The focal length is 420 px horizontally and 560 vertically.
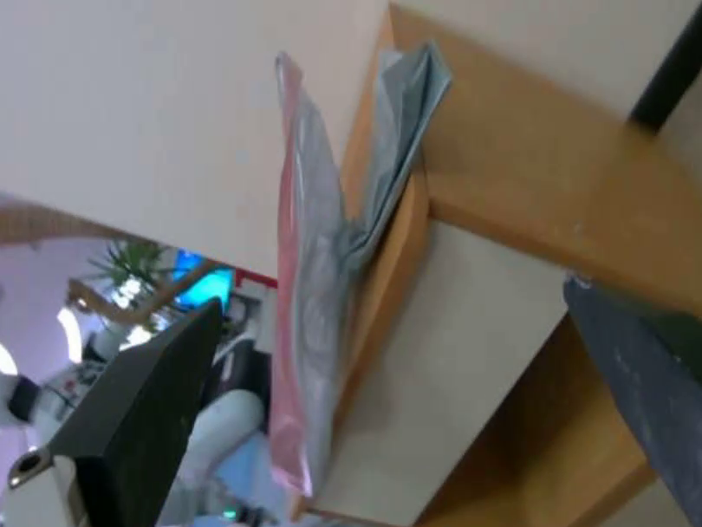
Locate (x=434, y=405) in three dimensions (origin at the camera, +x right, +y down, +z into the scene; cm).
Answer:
(8.9, 11.2, 44.4)

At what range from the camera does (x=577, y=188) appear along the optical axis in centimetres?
43.9

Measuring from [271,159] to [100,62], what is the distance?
10.08 inches

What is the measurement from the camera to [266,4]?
22.15 inches

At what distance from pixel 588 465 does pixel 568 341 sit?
13.9cm

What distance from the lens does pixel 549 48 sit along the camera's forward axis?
0.595m

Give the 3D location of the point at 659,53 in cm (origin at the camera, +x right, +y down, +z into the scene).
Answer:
(45.5, -23.2, 60.0)

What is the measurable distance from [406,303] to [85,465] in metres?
0.309

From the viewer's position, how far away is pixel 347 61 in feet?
1.975

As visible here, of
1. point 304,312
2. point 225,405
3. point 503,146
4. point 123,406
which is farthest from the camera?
point 225,405

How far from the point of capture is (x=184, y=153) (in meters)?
0.669

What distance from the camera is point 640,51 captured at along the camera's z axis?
23.63 inches

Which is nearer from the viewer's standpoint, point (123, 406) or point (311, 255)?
point (123, 406)

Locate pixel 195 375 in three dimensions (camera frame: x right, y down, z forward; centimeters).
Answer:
(-4.0, 2.2, 11.1)

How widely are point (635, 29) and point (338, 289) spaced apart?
21.35 inches

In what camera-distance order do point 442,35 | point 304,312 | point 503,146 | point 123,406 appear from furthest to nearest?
1. point 442,35
2. point 503,146
3. point 304,312
4. point 123,406

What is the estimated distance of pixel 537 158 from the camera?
0.445 metres

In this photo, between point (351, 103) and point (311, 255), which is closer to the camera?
point (311, 255)

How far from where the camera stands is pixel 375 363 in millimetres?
406

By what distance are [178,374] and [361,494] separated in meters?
0.476

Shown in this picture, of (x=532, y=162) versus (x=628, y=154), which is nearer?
(x=532, y=162)

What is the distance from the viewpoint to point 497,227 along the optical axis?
338mm

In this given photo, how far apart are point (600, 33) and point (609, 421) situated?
40.5cm
